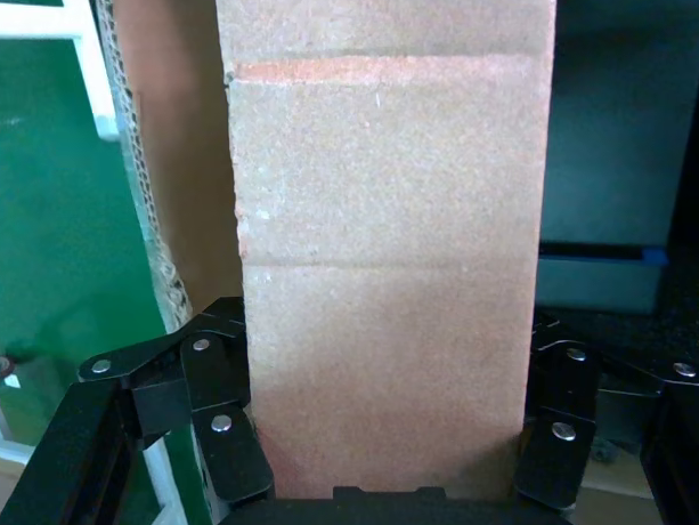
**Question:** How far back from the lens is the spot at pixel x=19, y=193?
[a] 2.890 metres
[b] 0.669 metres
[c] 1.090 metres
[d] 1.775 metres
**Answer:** c

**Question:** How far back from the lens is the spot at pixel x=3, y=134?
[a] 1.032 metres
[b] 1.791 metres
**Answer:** a

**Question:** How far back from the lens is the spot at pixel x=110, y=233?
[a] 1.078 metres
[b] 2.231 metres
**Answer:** a

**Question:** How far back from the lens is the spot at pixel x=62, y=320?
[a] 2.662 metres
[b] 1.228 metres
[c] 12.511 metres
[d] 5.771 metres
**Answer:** b

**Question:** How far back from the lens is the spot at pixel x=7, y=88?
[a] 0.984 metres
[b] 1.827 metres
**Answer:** a

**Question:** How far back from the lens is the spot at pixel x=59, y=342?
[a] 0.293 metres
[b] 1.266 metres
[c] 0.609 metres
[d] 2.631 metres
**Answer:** b

